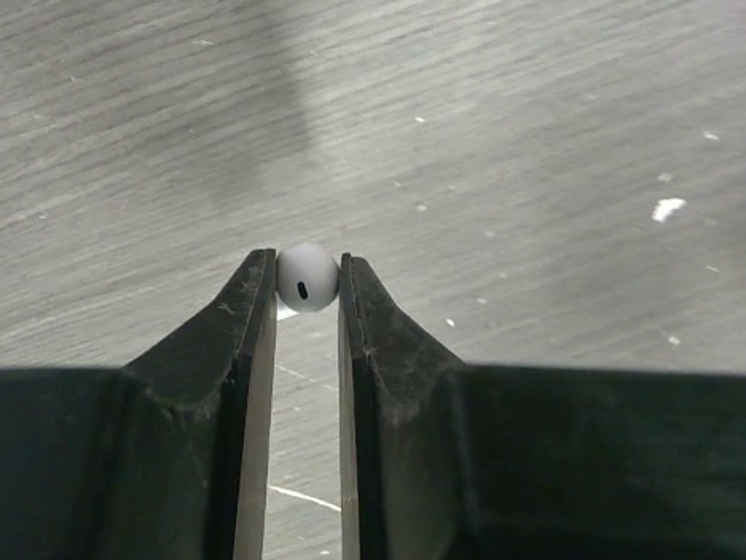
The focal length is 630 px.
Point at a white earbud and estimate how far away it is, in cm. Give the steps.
Location: (308, 278)
Endpoints: (307, 243), (307, 311)
Apparent span = 311 − 243 = 68 px
Physical span ≈ 1.6 cm
Depth = focal length × physical span ÷ apparent span = 630 × 1.6 ÷ 68 = 14.8 cm
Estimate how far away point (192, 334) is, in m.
0.093
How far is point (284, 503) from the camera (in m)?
0.249
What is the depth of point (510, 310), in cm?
22.1
